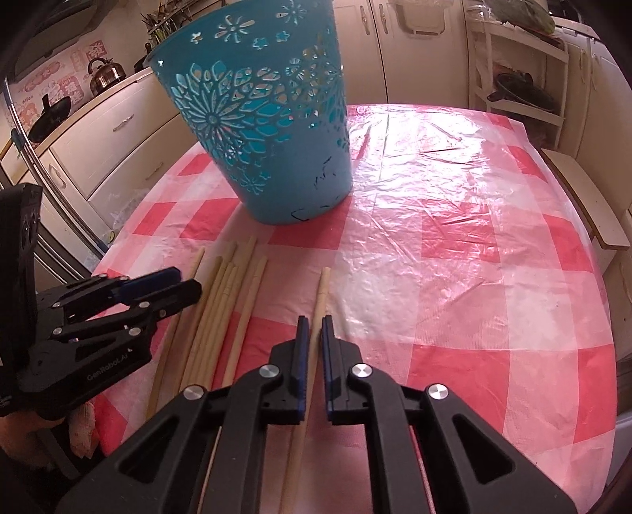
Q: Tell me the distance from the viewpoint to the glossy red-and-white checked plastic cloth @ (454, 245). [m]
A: In camera coordinates, the glossy red-and-white checked plastic cloth @ (454, 245) has a depth of 0.138 m.
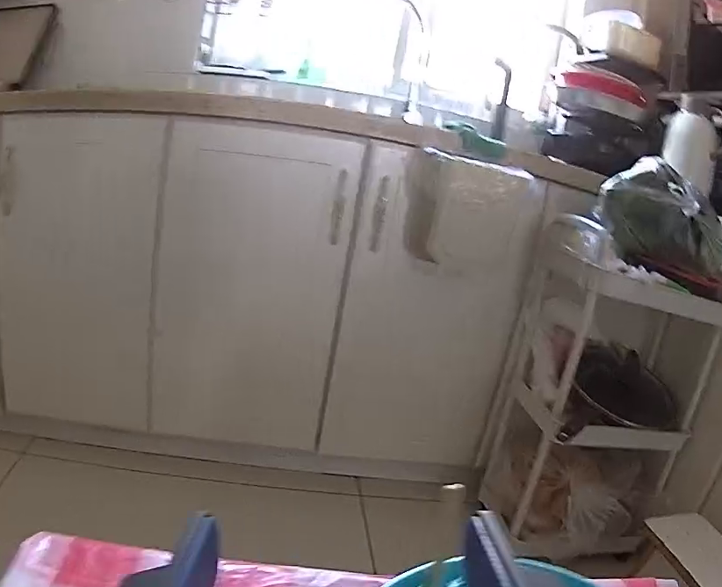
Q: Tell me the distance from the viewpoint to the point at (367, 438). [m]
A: In camera coordinates, the point at (367, 438) has a depth of 1.154 m.
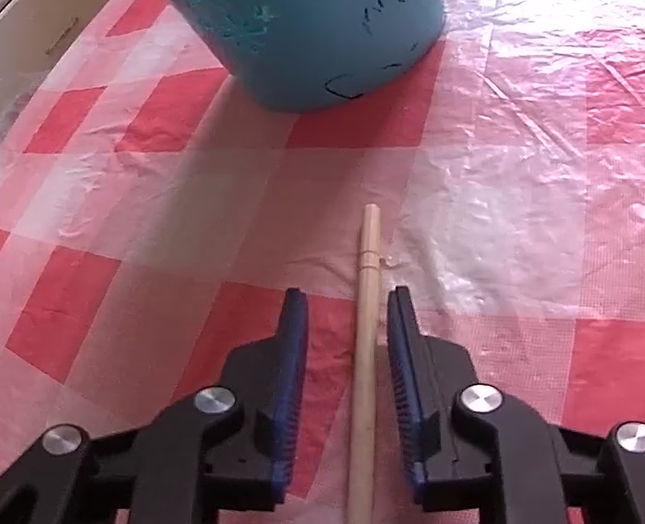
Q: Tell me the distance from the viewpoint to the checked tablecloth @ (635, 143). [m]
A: In camera coordinates, the checked tablecloth @ (635, 143) has a depth of 0.123 m.
